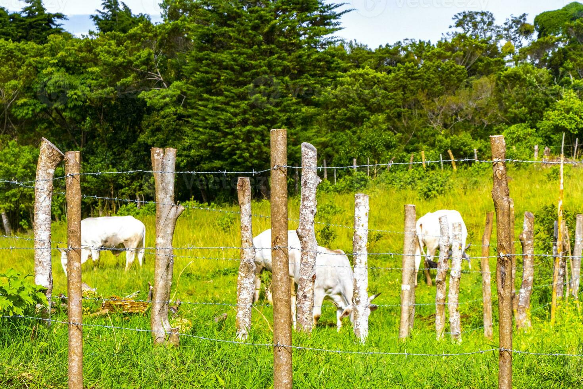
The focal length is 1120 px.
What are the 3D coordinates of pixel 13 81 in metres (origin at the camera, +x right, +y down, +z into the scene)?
(-11.67, -4.75, 47.09)

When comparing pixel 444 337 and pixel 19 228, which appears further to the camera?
pixel 19 228

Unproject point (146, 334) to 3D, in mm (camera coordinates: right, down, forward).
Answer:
(-1364, 1319, 10594)

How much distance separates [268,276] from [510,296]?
12492 millimetres

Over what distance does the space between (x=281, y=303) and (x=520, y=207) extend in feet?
78.8

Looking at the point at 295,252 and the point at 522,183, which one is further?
the point at 522,183

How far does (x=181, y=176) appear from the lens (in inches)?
2016

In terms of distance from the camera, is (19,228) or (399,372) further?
(19,228)

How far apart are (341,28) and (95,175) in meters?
12.2

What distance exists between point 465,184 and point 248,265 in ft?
83.8

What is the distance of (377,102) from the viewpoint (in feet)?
197

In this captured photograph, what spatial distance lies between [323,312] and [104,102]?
34.8 meters

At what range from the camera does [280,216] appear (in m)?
7.87

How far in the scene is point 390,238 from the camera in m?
28.3

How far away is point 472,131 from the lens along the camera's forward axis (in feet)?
206

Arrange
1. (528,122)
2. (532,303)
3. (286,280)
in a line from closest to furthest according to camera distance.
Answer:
1. (286,280)
2. (532,303)
3. (528,122)

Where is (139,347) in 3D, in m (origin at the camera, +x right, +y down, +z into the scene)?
(-1.35, 1.36, 10.02)

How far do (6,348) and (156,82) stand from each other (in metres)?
43.0

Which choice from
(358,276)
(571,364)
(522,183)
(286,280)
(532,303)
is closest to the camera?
(286,280)

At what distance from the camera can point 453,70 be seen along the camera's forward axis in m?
65.1

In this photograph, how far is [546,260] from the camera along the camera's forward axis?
18375 mm

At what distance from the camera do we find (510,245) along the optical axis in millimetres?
7824

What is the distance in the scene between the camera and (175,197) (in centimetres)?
5159
